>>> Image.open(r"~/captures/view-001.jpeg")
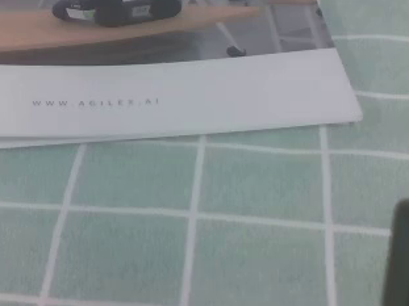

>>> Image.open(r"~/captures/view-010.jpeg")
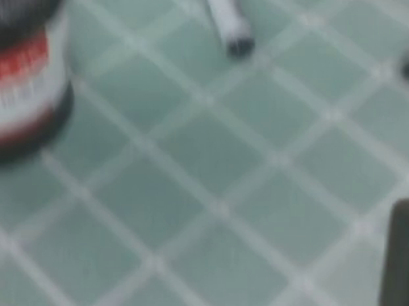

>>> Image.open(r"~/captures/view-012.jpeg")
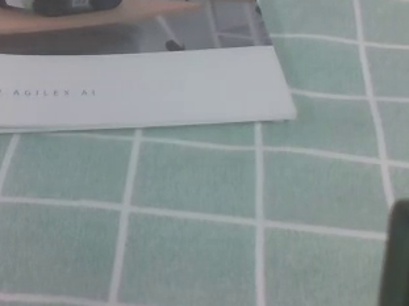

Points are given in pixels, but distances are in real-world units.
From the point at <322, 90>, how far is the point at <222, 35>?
5.2 cm

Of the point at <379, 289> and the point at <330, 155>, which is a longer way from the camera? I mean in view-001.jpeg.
The point at <330, 155>

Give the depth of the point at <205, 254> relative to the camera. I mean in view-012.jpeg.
27.2 cm

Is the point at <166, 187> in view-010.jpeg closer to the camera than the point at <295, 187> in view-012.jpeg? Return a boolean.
False

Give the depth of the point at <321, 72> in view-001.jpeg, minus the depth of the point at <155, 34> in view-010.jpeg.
-6.4 cm

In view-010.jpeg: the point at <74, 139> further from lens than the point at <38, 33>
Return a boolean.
True

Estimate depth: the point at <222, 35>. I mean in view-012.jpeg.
35.7 cm

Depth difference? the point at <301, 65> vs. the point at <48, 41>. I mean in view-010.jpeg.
10.6 cm

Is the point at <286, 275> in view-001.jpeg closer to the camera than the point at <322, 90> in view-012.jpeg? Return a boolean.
True

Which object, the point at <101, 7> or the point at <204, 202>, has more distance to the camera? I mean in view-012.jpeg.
The point at <101, 7>

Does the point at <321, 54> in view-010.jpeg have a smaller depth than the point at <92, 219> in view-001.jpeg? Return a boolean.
False

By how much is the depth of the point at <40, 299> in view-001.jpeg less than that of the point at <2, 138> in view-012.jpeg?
4.1 cm

